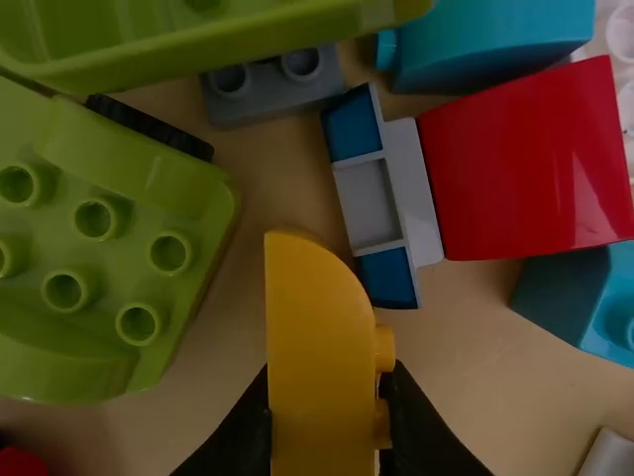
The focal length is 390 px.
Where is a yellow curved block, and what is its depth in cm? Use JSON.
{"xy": [329, 351], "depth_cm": 6.6}
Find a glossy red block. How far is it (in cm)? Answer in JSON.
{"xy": [525, 154], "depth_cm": 7.1}
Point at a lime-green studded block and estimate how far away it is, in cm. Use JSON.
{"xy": [115, 220], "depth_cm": 7.6}
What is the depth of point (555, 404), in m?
0.103
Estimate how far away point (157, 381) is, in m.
0.084
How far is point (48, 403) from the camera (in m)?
0.071
